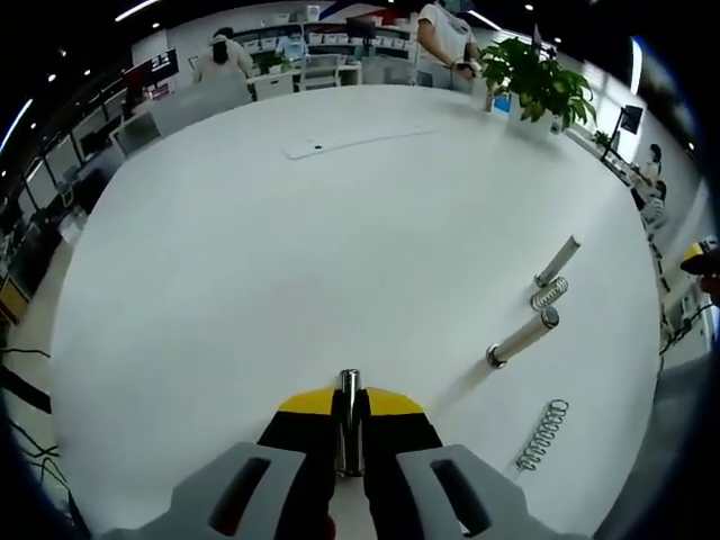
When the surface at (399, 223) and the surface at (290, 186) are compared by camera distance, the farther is the surface at (290, 186).
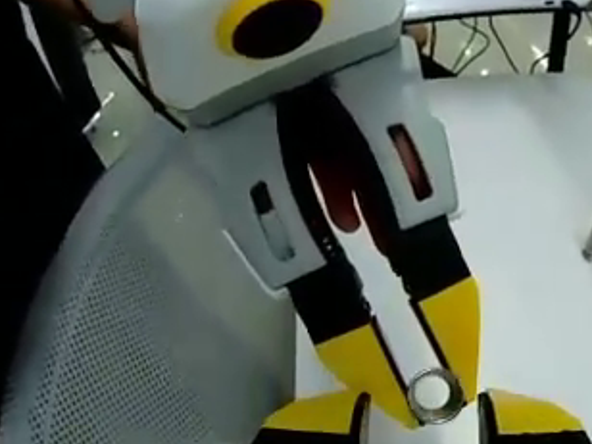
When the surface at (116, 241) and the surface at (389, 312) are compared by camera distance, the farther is the surface at (389, 312).
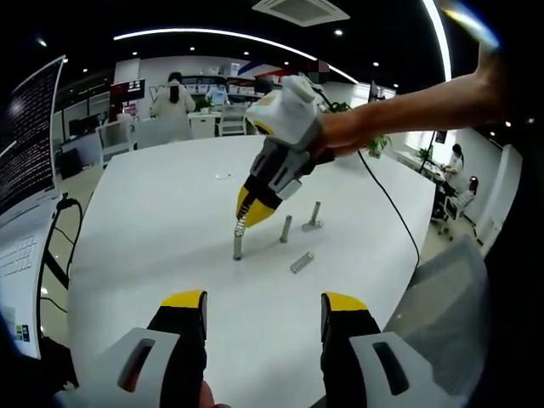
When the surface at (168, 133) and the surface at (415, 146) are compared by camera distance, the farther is the surface at (415, 146).
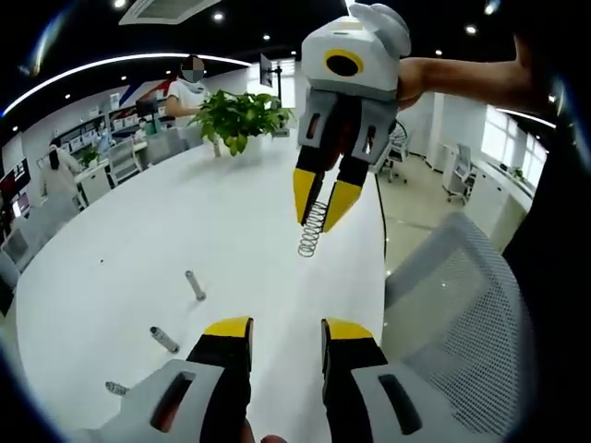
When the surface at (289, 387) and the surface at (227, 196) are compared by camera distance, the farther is the surface at (227, 196).
